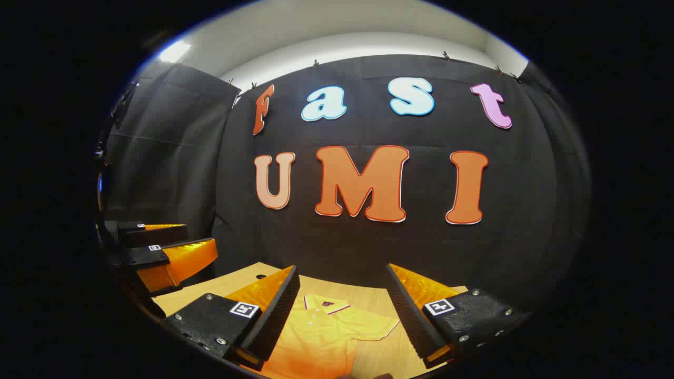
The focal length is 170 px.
Quick one: depth of the surface at (235, 140)?
Answer:
It's roughly 0.771 m from the lens.
distance from camera to the surface at (428, 100)?
Answer:
I'd say 0.496 m.
Distance of the surface at (475, 251) from the lens?
Answer:
Roughly 0.468 m.
distance camera the surface at (397, 120)
Answer:
0.550 m from the camera.
Compute the norm of the vector from the surface at (475, 251) to the surface at (293, 158).
Answer:
roughly 0.896 m
